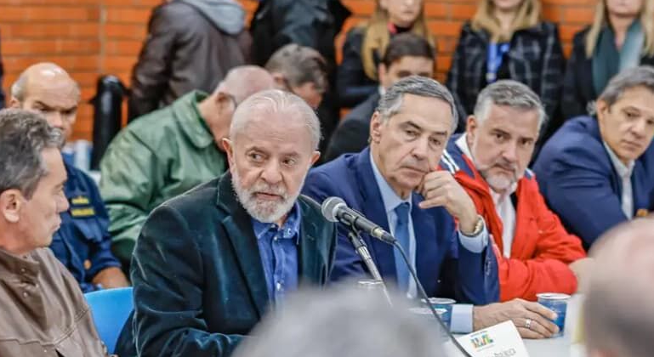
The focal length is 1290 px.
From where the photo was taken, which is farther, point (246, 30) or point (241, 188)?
point (246, 30)

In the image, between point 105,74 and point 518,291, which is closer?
point 518,291

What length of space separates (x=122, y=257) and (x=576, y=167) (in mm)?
1593

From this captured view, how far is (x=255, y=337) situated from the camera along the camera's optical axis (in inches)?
103

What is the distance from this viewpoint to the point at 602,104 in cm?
457

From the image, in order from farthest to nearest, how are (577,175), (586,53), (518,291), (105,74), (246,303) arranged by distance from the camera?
(105,74) > (586,53) > (577,175) > (518,291) > (246,303)

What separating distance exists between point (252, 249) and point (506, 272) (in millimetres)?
1153

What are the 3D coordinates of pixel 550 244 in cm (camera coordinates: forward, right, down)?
(401, 70, 21)

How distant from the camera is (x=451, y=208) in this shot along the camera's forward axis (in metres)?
3.32

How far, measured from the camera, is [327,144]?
19.6 feet

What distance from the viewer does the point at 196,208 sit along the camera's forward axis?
276 centimetres

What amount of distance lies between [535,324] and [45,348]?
1.19 metres

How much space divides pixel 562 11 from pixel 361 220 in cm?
419

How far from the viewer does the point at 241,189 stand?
2.81 metres

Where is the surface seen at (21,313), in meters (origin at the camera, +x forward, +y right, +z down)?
(2.52, -0.59, 0.26)

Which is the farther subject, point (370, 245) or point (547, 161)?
point (547, 161)

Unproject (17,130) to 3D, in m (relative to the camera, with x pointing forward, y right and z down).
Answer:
(2.56, -0.61, -0.09)

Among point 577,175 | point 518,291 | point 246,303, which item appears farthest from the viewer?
point 577,175

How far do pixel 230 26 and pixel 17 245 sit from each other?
3730mm

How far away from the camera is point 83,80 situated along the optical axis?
718cm

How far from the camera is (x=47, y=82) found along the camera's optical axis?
166 inches

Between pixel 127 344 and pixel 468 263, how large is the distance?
0.95 metres

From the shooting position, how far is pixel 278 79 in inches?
206
